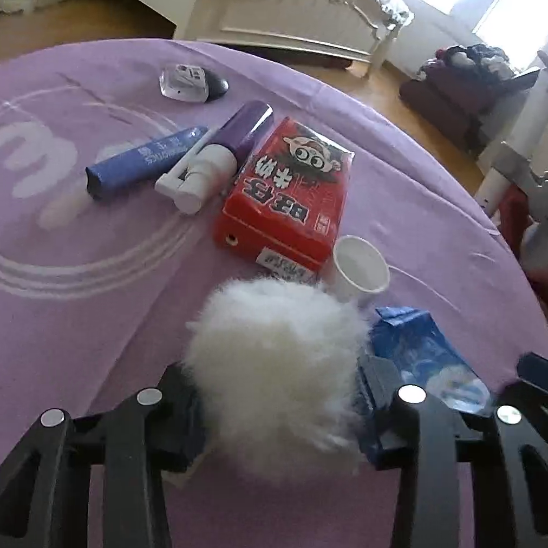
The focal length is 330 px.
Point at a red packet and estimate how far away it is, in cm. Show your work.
Position in the image: (281, 214)
Opposite edges: (240, 173), (339, 226)
Size in pixels = sqrt((339 - 240)^2 + (226 - 173)^2) = 112 px
True size: about 4.9 cm
Depth = focal length * true size / size in pixels = 330 * 4.9 / 112 = 14.4 cm
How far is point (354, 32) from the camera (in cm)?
189.7
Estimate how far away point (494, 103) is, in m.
2.18
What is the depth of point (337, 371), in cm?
8.4
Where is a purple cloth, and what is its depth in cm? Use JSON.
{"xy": [7, 297], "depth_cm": 9.2}
